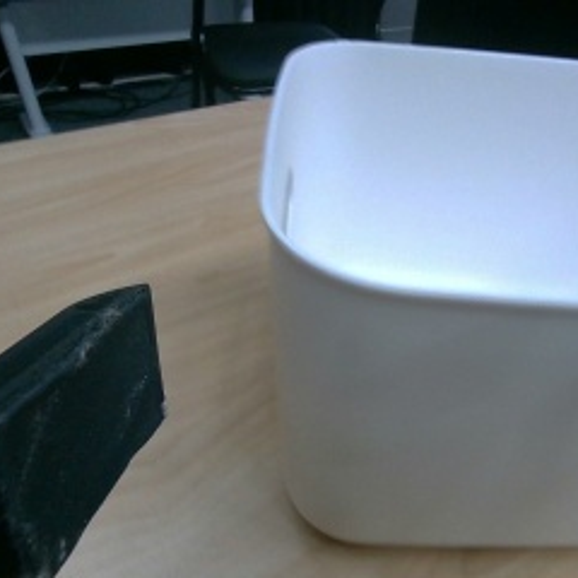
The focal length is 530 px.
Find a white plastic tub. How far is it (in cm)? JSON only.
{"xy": [511, 198], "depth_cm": 30.0}
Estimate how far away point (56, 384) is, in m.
0.062
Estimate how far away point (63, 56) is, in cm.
188.6
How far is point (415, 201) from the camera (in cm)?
29.6
